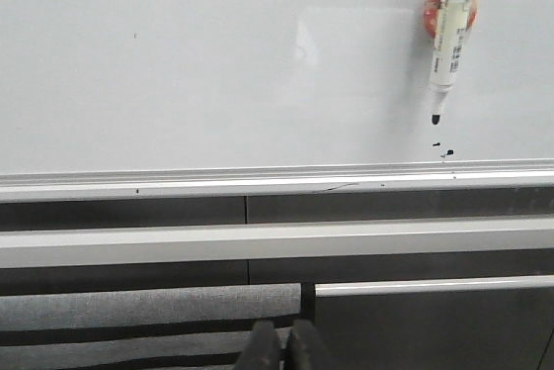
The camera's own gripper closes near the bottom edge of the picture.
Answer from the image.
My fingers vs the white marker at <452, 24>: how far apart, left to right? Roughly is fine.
right by 9 centimetres
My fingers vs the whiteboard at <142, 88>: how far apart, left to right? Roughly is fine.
left by 8 centimetres
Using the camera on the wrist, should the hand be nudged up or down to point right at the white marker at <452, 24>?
up
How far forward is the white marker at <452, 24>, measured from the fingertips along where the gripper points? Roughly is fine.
18 centimetres
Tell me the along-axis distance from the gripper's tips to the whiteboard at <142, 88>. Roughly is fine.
20 centimetres
